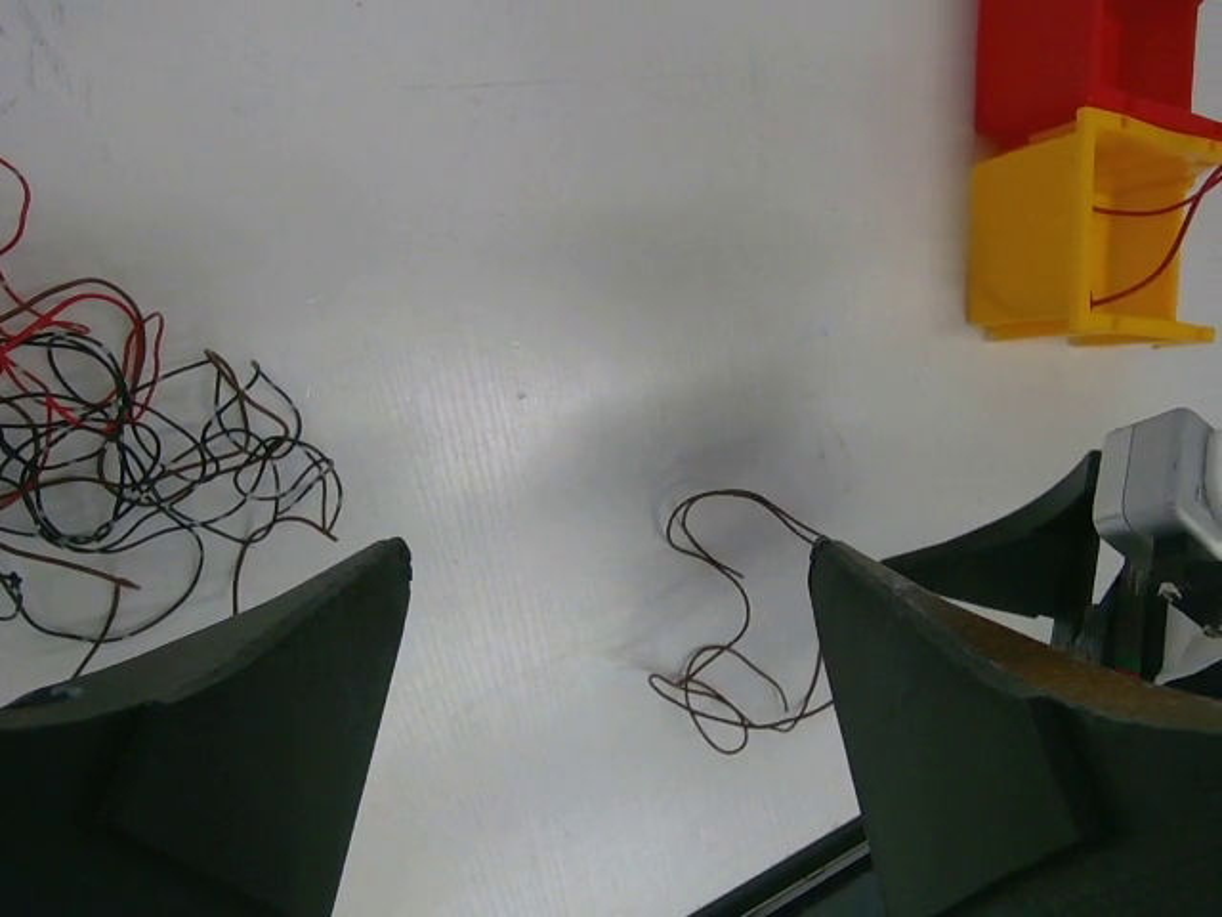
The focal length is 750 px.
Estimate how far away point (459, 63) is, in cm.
32.7
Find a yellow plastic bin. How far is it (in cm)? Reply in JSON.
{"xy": [1051, 256], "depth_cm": 42.8}
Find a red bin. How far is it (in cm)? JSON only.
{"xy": [1054, 58], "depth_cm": 41.9}
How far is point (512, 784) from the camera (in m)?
0.365
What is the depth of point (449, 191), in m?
0.330
